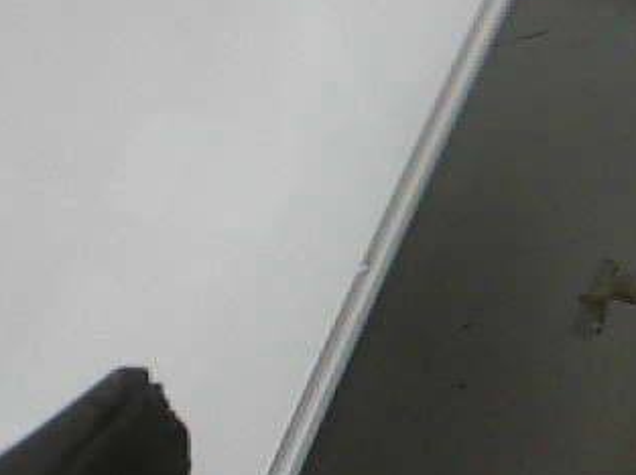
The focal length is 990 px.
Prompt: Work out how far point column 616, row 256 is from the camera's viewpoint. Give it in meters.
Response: ~1.092 meters

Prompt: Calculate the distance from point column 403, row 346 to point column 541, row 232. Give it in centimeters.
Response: ~20.4 centimeters

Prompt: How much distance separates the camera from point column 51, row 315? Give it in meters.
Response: ~0.376 meters

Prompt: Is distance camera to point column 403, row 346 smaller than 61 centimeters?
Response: nope

